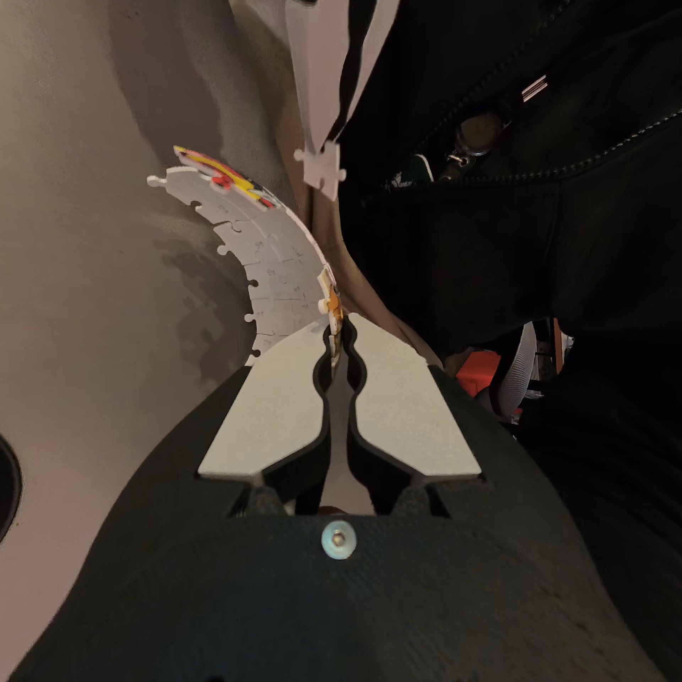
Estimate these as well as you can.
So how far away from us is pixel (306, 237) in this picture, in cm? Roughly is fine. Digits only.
12
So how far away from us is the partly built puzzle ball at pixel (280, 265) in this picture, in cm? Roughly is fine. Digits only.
16
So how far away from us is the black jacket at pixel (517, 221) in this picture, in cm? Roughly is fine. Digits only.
19
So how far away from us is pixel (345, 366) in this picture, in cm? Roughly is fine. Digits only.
27
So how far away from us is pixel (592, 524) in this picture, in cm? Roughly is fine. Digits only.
17
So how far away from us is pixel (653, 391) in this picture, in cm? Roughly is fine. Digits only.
20
